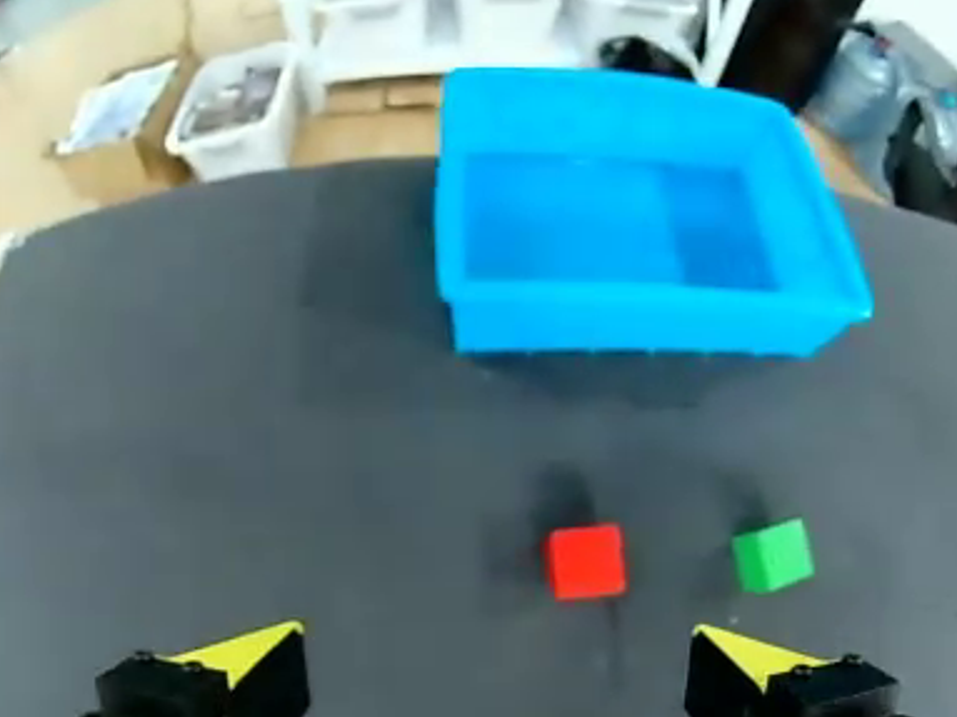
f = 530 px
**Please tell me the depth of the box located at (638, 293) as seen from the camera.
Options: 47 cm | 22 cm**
22 cm

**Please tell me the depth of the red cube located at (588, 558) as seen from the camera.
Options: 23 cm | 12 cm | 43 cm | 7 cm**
23 cm

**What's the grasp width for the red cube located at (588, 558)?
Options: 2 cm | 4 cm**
4 cm

